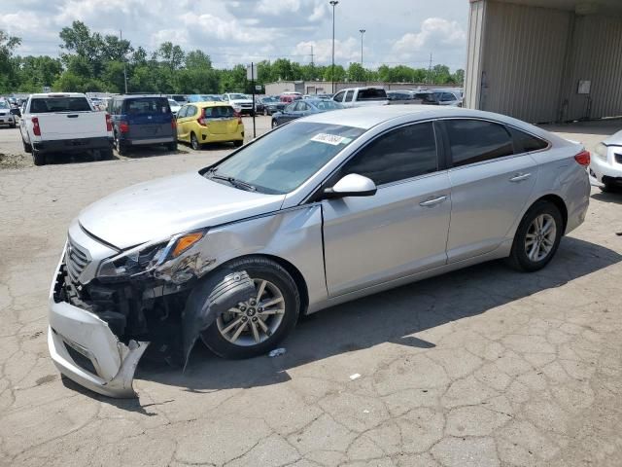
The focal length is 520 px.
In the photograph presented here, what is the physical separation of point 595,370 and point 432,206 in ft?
5.21

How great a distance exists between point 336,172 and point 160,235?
1.32 metres

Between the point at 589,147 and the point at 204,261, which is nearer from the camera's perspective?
the point at 204,261

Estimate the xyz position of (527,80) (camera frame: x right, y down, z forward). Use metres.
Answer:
(8.11, -5.74, 19.45)

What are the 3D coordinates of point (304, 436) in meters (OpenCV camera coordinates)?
(-0.03, 1.08, 2.78)

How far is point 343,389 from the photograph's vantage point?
3.20 meters

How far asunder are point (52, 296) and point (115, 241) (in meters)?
0.57

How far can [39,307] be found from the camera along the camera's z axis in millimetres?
4477

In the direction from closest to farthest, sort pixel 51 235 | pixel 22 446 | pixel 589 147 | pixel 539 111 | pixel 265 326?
pixel 22 446
pixel 265 326
pixel 51 235
pixel 589 147
pixel 539 111

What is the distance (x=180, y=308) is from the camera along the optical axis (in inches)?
134

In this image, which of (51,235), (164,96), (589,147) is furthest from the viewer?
(164,96)

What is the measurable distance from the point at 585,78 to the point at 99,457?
23.8 meters

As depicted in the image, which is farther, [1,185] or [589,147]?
[589,147]

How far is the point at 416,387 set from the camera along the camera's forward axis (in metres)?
3.20

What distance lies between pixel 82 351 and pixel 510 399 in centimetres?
254

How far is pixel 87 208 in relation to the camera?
408 centimetres

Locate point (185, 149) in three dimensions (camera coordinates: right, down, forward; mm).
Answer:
(-4199, -2805, 17312)

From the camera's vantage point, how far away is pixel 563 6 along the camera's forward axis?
19.0 meters

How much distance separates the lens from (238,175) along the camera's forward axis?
423cm

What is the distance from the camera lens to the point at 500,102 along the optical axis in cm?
1869

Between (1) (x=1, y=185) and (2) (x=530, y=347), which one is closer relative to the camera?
(2) (x=530, y=347)

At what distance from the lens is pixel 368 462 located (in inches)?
101

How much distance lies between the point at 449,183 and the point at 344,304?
4.38 ft
